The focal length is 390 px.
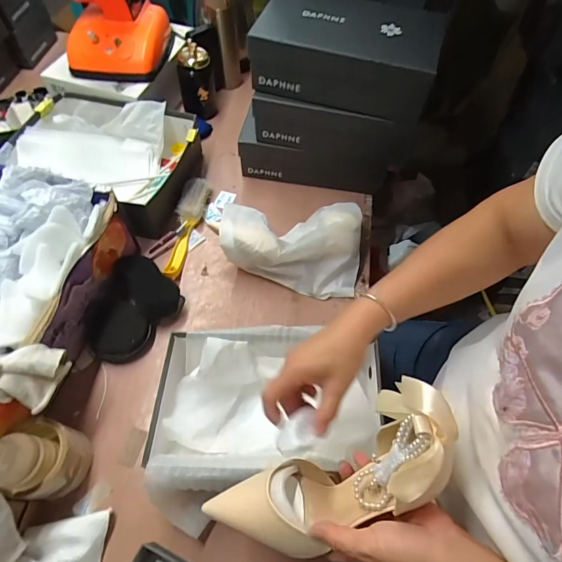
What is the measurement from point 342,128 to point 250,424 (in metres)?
0.510

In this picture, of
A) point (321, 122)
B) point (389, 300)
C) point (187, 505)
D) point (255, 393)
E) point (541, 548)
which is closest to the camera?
point (541, 548)

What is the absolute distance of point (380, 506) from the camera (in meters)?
0.356

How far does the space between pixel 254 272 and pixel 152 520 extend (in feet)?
1.282

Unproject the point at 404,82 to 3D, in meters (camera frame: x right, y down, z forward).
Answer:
(0.194, -0.311, 0.600)

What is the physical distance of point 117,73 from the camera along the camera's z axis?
2.692 feet

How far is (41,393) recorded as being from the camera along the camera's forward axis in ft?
1.607

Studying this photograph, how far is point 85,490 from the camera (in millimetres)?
542

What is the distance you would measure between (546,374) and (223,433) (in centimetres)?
40.7

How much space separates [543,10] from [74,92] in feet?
3.462

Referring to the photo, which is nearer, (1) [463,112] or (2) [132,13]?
(2) [132,13]

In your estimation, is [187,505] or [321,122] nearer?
[187,505]

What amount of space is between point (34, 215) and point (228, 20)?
64.0 cm

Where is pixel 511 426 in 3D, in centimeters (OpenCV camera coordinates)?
(17.7, 11.1, 29.3)

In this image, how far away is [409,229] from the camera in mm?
966

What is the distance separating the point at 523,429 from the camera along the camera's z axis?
0.902 ft

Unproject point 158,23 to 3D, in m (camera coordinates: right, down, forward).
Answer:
(-0.265, -0.562, 0.855)

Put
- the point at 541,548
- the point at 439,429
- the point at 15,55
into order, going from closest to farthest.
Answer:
the point at 541,548 → the point at 439,429 → the point at 15,55

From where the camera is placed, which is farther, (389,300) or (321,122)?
(321,122)

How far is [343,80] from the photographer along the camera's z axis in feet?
2.010

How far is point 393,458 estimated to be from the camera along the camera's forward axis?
345mm

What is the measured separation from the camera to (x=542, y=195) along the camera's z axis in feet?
1.034

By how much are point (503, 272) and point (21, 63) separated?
115.6 cm
